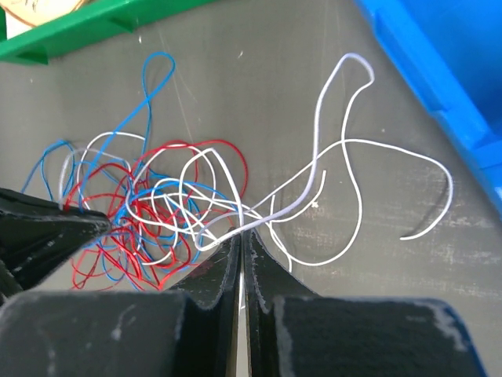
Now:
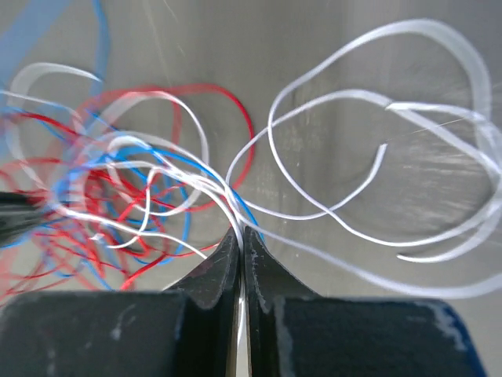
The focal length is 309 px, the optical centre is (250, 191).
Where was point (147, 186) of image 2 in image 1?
[175, 210]
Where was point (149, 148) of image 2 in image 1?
[178, 182]
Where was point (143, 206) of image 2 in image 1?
[173, 225]
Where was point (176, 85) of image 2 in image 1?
[197, 142]
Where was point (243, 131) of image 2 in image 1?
[240, 169]
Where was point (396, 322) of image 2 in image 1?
on the gripper
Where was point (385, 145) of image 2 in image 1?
[327, 172]
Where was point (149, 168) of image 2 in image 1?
[178, 196]
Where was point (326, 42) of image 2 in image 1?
[287, 113]
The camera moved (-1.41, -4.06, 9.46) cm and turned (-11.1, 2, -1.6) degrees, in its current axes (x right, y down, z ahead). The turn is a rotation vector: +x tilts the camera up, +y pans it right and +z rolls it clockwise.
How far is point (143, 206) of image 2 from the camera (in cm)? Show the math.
In image 1: (173, 225)
Lens distortion: small
With the camera's turn undone = (173, 225) rotated by (11.1, -2, 1.6) degrees = (161, 163)
Parallax in y = 163 − 206 = -43 px
Pixels from centre = 163 − 191 = -28 px
Depth = (focal length × move down − pixels from centre × move ahead) ÷ parallax = (309 × (-4.06) − (-28) × 9.46) ÷ (-43) = (-1254.54 − (-264.88)) ÷ (-43) = -989.66 ÷ (-43) = 23.0 cm
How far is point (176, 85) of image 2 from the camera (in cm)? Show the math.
In image 1: (197, 142)
Lens distortion: small
With the camera's turn undone = (197, 142) rotated by (11.1, -2, 1.6) degrees = (185, 76)
Parallax in x = 185 − 176 = 9 px, too small to triangulate
Depth by eye ≈ 19.6 cm
